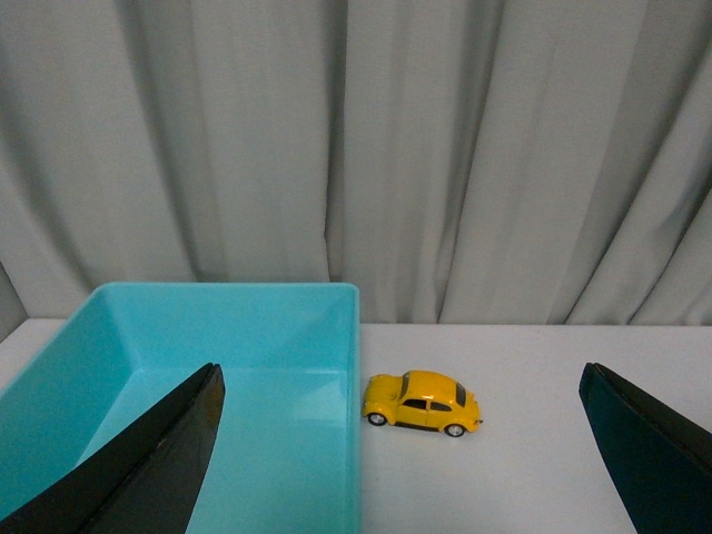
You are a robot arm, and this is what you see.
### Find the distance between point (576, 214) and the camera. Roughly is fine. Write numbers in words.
four hundred thirty-six millimetres

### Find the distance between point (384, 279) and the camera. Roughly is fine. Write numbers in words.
four hundred ninety-five millimetres

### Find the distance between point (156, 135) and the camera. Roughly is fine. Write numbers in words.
four hundred three millimetres

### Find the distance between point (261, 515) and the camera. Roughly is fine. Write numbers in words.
three hundred thirty-one millimetres

